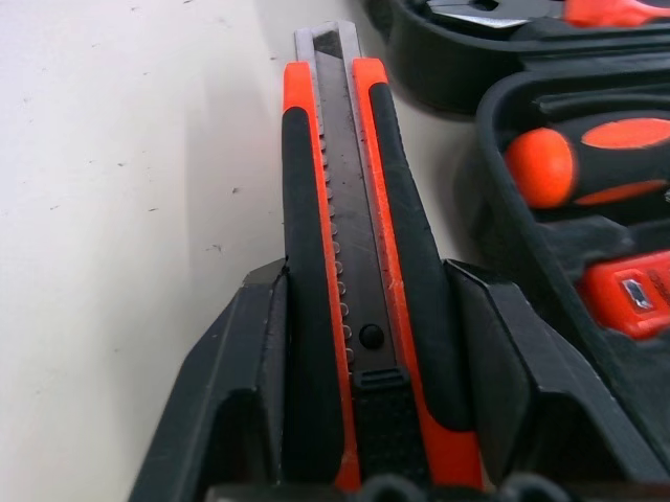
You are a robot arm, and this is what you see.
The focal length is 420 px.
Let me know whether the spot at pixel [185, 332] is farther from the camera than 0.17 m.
no
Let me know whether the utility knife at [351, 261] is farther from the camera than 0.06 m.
yes
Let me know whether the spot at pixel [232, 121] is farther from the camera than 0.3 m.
no
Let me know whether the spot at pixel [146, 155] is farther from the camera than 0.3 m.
no
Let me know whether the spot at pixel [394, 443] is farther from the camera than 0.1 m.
no
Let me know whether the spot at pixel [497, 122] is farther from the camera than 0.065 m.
yes
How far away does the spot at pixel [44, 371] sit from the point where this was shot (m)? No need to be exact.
0.09 m
